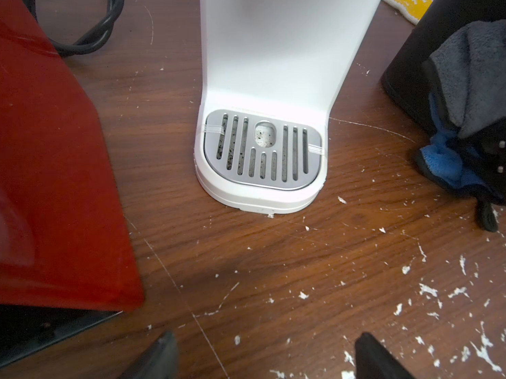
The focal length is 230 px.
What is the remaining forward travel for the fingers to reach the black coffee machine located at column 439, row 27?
~22.4 centimetres.

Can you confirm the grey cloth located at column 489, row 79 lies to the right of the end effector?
Yep.

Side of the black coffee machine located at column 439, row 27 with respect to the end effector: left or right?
Right.

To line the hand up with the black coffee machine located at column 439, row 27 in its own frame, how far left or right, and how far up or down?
18.3 centimetres to the right / 12.9 centimetres up.

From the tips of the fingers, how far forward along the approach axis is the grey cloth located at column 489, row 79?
~14.8 centimetres.

